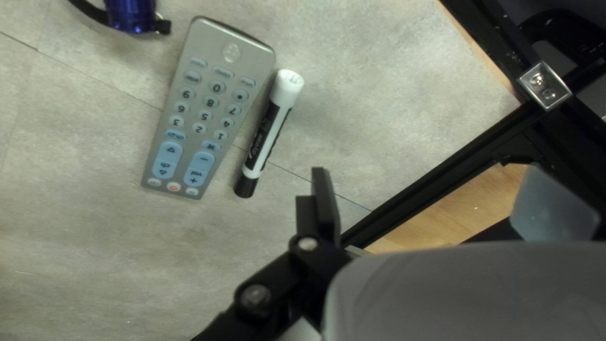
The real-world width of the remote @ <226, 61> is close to five centimetres.
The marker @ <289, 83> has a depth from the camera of twenty-two centimetres.
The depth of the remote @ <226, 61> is nineteen centimetres.
